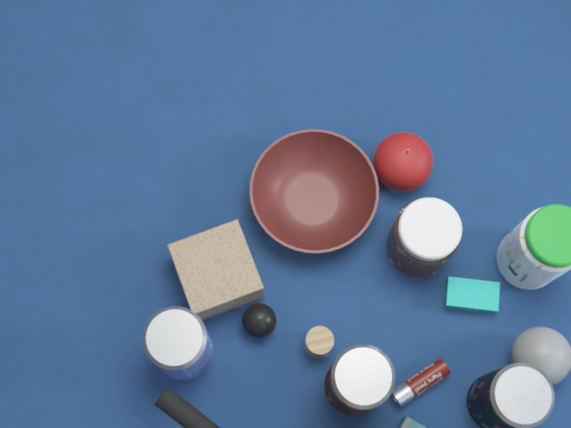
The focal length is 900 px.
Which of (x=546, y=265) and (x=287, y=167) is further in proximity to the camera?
(x=287, y=167)

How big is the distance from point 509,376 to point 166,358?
1.148ft

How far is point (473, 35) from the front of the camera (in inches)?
45.51

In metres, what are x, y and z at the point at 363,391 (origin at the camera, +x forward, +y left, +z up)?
(0.913, -0.079, -0.180)

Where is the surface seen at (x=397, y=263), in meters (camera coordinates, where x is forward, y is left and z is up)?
(1.047, -0.131, -0.058)

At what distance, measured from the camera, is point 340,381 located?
91.5cm

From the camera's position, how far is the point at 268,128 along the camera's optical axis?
111.7cm

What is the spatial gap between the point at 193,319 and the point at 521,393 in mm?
343

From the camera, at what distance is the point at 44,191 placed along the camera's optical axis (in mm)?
1090

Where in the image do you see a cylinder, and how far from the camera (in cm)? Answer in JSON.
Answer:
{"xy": [319, 342], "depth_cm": 101.2}

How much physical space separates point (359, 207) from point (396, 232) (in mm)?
82

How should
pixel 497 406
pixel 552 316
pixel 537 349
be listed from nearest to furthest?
pixel 497 406
pixel 537 349
pixel 552 316

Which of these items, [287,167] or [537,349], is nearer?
[537,349]

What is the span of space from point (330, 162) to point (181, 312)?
11.12 inches

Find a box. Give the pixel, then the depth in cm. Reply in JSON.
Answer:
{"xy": [216, 269], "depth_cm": 101.0}

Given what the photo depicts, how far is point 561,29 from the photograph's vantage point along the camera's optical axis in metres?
1.160

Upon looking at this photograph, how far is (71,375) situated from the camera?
40.63 inches

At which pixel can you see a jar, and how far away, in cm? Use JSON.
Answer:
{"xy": [537, 248], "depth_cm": 94.9}

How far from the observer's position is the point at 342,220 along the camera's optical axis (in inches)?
42.48

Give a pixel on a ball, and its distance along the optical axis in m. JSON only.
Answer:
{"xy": [259, 320], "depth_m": 1.013}

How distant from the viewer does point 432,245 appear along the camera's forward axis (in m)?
0.982
